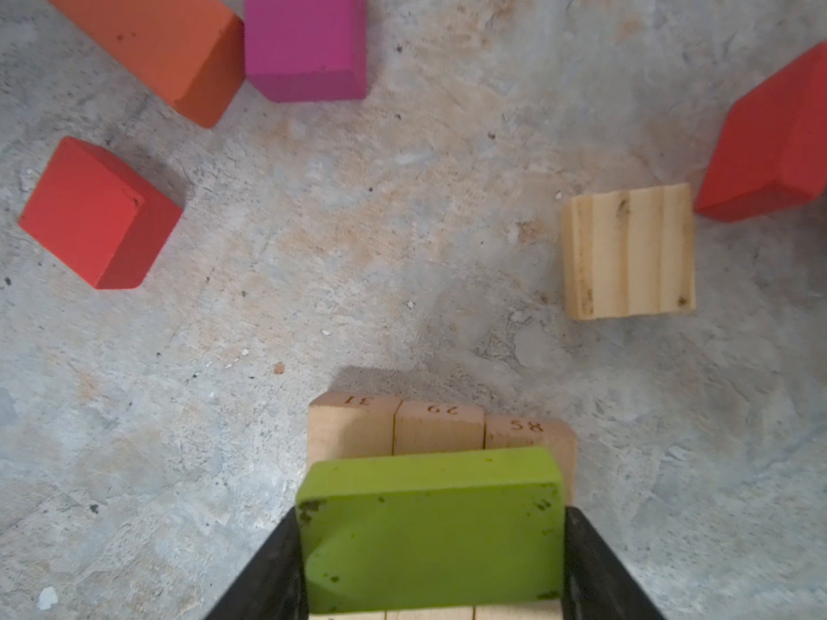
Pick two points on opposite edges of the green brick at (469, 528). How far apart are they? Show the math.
Actual size: about 5.9 cm
Edges: (301, 539), (564, 522)
Size in the image = sqrt((564 - 301)^2 + (539 - 522)^2) = 264 px
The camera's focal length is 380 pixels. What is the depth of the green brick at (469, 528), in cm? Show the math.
Distance = focal length * actual size / size in the image = 380 * 5.9 / 264 = 8.5 cm
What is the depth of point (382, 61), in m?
0.114
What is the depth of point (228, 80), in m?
0.113
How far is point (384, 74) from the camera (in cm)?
11.4
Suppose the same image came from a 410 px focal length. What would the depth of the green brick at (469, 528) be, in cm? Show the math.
Distance = focal length * actual size / size in the image = 410 * 5.9 / 264 = 9.2 cm
